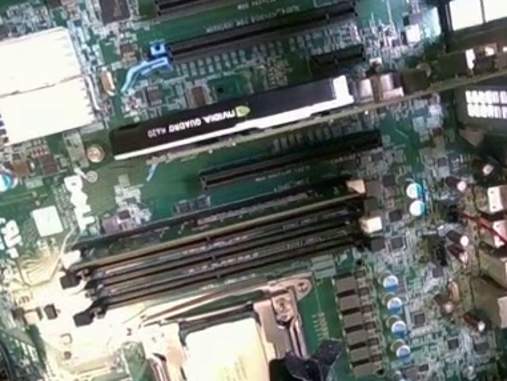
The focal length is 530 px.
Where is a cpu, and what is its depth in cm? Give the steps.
Position in the image: (225, 359)
Opposite edges: (186, 371), (272, 351)
Apparent span = sqrt((272 - 186)^2 + (371 - 351)^2) = 88 px
Actual span ≈ 4.6 cm
Distance from the camera = focal length * actual span / apparent span = 530 * 4.6 / 88 = 27.7 cm
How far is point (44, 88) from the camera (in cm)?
23.4
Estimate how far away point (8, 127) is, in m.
0.237
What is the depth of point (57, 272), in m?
0.263
